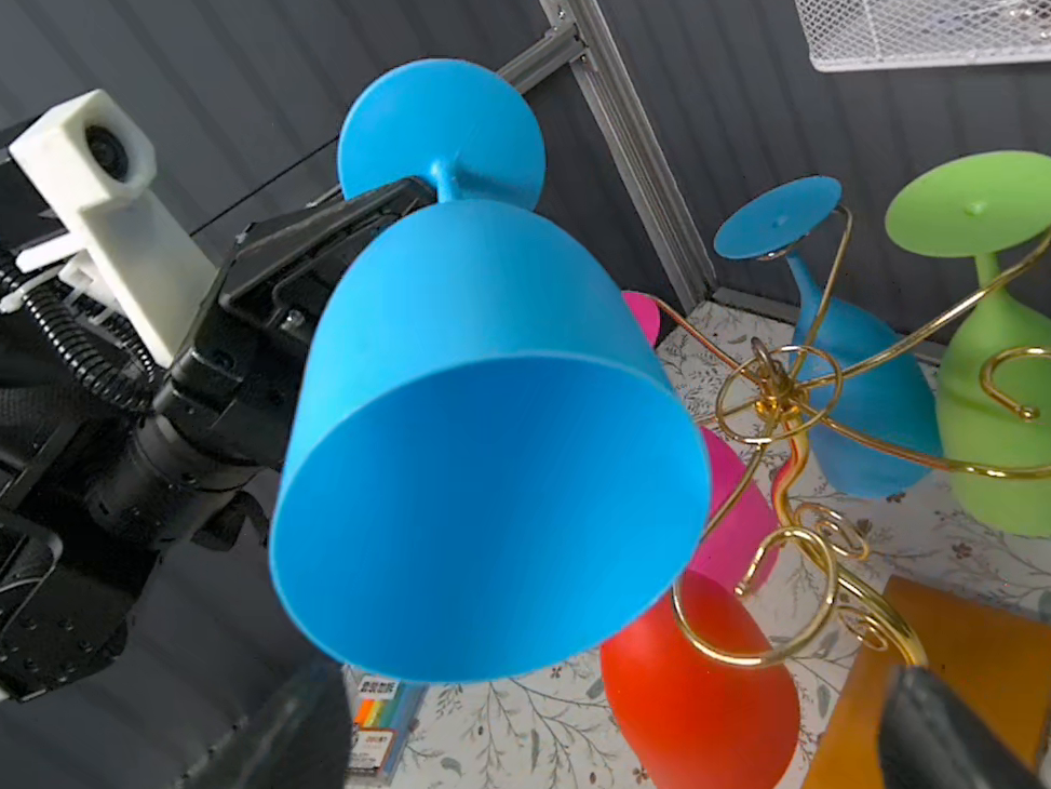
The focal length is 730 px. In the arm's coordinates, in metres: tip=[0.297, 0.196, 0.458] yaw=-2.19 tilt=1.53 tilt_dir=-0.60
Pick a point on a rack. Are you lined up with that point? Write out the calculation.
Rack: at (785, 401)
Spot straight below the gripper: below the picture
Gap right in the picture ≈ 0.030 m
Gap up in the picture ≈ 0.197 m
Picture right, in the arm's axes = (cos(yaw), sin(yaw)) = (cos(-2.19), sin(-2.19)) = (-0.580, -0.814)
Picture up, in the arm's axes = (-sin(yaw), cos(yaw)) = (0.814, -0.580)
Move = gap right * picture right + gap up * picture up = 0.030 * (-0.580, -0.814) + 0.197 * (0.814, -0.580) = (0.143, -0.139) m
Target = tip + move = (0.297, 0.196) + (0.143, -0.139) = (0.440, 0.057) m
Length of the move = sqrt(0.143^2 + (-0.139)^2) = 0.199 m
Lined up (within 0.02 m)? 0.199 >= 0.02, so no
